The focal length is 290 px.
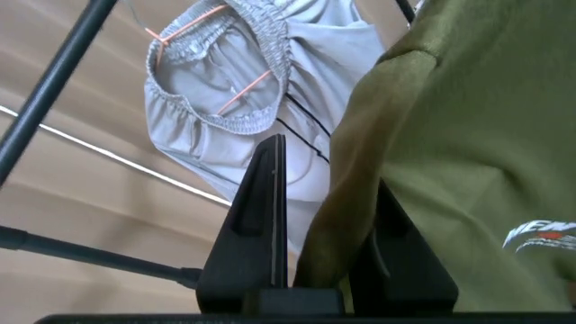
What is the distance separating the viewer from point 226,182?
0.653 m

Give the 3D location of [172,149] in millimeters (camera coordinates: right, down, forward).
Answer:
(-217, -23, 561)

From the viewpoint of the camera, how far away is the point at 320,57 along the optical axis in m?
0.495

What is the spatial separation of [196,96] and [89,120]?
0.958ft

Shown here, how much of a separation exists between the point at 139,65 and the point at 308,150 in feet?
1.381

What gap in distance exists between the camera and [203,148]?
0.536 m

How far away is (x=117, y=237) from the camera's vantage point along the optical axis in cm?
65.3

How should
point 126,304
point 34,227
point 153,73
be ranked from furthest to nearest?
point 126,304, point 34,227, point 153,73

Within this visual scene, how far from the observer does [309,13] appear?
1.473ft

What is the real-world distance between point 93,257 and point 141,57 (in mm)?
453

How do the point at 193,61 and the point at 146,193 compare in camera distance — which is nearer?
the point at 193,61

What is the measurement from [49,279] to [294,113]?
59.8 centimetres

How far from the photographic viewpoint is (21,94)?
0.533 meters

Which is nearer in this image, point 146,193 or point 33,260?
point 33,260

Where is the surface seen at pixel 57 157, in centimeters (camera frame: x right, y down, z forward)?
(-45.7, -0.7, 57.9)

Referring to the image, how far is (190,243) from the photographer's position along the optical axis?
77.8 cm

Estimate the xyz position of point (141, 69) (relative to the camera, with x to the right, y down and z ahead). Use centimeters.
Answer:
(-32.3, -20.7, 65.5)

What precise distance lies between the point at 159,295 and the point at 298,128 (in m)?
0.548

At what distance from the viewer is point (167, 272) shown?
0.450 meters

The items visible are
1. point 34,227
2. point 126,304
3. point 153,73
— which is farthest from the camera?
point 126,304

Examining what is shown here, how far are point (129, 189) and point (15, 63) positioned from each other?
0.310 metres

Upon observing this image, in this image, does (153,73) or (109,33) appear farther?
(109,33)

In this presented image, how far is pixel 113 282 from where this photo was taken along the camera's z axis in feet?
2.164
